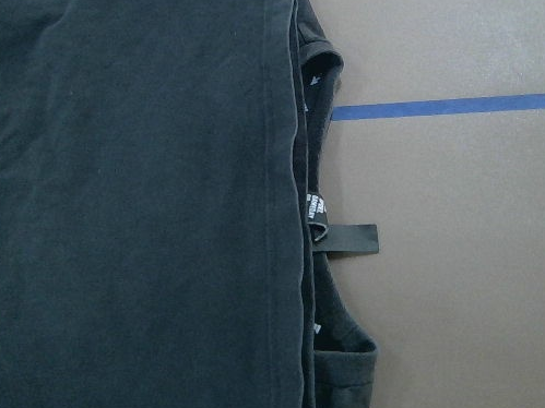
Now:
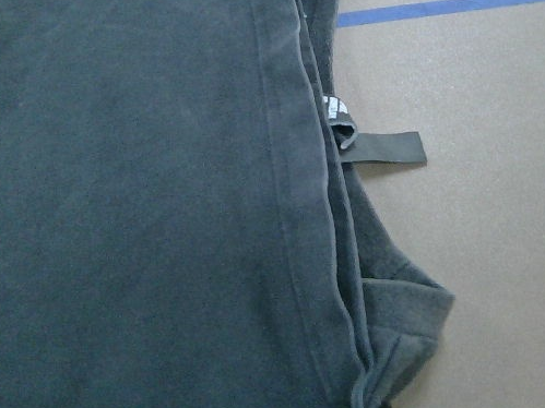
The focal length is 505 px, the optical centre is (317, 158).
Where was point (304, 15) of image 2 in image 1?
[305, 110]
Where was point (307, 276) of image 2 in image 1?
[276, 340]
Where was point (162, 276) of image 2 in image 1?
[187, 323]
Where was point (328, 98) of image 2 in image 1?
[311, 197]
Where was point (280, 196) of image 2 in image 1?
[266, 277]
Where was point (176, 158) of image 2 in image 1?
[201, 234]
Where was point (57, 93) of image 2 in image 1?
[122, 167]
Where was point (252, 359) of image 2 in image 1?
[237, 389]
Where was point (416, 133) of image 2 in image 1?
[375, 225]
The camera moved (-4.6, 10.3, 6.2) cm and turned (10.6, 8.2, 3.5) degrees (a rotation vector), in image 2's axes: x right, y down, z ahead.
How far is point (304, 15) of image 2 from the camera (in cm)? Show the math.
Match in image 1: (305, 110)
Lens distortion: small
With the camera's turn undone = (305, 110) rotated by (-10.6, -8.2, -3.5) degrees = (232, 207)
Disparity in y = 207 - 15 = 192 px
Pixels from centre = 207 - 158 = 49 px
Depth = (focal length * move down - pixels from centre * move ahead) / disparity = (505 * 10.3 - 49 * 6.2) / 192 = (5201.5 - 303.8) / 192 = 4897.7 / 192 = 25.5 cm
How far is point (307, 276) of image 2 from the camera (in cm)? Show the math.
Match in image 1: (276, 340)
Lens distortion: small
With the camera's turn undone = (276, 340) rotated by (-10.6, -8.2, -3.5) degrees = (210, 465)
Disparity in y = 465 - 276 = 189 px
Pixels from centre = 465 - 158 = 307 px
Depth = (focal length * move down - pixels from centre * move ahead) / disparity = (505 * 10.3 - 307 * 6.2) / 189 = (5201.5 - 1903.4) / 189 = 3298.1 / 189 = 17.5 cm
